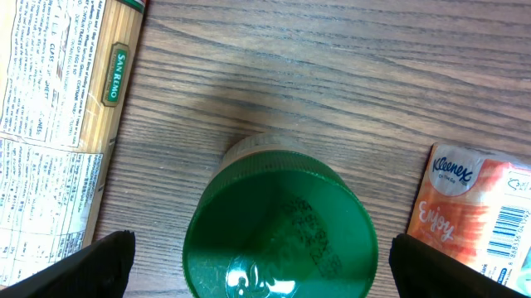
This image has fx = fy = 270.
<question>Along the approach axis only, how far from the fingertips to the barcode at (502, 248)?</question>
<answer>about 2.2 centimeters</answer>
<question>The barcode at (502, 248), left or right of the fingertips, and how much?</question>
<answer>11.1 centimeters right</answer>
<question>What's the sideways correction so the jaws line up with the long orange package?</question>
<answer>10.1 centimeters right</answer>
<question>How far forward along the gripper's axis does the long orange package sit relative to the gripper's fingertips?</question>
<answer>about 3.2 centimeters</answer>
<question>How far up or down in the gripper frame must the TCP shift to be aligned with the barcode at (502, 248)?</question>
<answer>2.3 centimeters down</answer>
